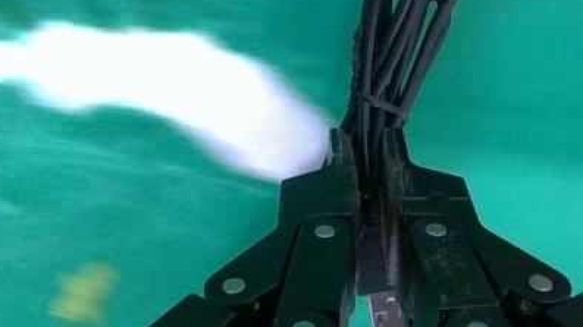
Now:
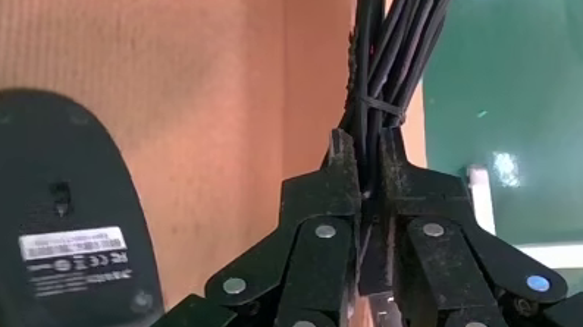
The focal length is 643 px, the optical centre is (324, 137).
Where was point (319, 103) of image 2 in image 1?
out of view
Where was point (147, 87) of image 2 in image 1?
out of view
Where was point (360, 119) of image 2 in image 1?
on the gripper
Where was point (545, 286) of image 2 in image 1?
on the gripper
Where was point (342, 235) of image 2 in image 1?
on the gripper
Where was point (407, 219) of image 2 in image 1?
on the gripper
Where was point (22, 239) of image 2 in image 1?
out of view
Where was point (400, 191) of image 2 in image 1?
on the gripper
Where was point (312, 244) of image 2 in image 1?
on the gripper
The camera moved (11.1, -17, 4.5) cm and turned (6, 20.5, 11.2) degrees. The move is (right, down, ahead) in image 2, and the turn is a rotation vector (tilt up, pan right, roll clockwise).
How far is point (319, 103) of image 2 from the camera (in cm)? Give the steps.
Same point in image 1: out of view, so can't triangulate
Depth ≈ 32.7 cm
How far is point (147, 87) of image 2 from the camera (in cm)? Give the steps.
Same point in image 1: out of view, so can't triangulate
Depth ≈ 29.1 cm
